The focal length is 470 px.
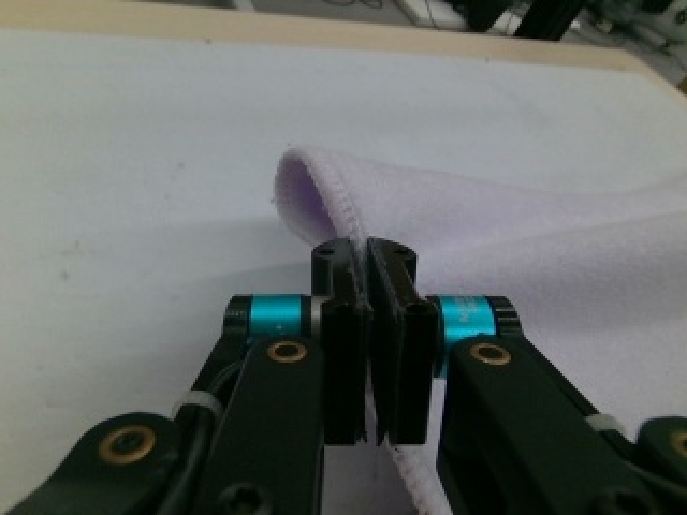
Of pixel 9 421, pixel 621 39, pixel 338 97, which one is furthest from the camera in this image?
pixel 621 39

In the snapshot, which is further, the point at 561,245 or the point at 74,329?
the point at 561,245

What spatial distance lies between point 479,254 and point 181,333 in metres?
0.117

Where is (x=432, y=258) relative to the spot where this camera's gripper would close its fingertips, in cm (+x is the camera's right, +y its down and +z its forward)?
(3.1, -0.7, 6.5)

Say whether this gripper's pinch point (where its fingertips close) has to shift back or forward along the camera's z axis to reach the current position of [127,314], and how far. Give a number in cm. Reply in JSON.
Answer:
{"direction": "forward", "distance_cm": 2.1}

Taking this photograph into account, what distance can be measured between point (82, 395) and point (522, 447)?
0.358 feet

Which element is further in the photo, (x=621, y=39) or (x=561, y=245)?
(x=621, y=39)

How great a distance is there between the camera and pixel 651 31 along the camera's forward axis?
297.7 cm

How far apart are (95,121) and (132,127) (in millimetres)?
14

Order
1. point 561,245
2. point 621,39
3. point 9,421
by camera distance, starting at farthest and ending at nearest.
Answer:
point 621,39, point 561,245, point 9,421

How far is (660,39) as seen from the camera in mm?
2981

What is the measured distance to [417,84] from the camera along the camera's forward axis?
0.926 feet

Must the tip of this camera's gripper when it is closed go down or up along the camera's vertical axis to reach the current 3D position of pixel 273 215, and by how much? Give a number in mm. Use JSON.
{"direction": "up", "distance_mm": 24}

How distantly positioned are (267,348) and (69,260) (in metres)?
0.099

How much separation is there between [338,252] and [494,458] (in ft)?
0.189

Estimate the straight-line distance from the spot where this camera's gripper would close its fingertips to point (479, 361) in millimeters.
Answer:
46

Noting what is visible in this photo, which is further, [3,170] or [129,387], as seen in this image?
[3,170]

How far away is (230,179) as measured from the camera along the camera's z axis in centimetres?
18.3

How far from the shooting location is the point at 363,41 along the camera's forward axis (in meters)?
0.304

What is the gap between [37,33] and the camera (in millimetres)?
198

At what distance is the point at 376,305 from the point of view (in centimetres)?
9.3

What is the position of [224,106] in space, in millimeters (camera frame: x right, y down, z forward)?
(-55, -69, 210)

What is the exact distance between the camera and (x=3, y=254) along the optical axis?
133mm

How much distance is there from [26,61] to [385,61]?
0.628 feet

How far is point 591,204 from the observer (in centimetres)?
23.3

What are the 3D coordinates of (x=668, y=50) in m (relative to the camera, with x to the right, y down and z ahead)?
(1.985, -1.269, 2.965)

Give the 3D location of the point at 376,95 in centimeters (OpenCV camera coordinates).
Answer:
(1.8, -9.0, 25.9)
